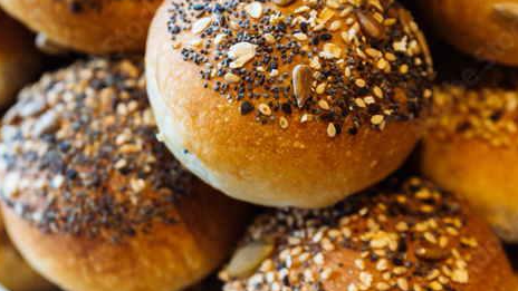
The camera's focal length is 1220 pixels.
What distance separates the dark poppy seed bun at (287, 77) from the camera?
Approximately 300mm.

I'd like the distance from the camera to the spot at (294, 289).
Approximately 320mm.

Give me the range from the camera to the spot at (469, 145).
Approximately 344mm.

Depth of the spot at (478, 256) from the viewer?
Approximately 325mm.

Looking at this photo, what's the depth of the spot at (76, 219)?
Approximately 336mm.

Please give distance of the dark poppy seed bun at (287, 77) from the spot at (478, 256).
Approximately 76mm.

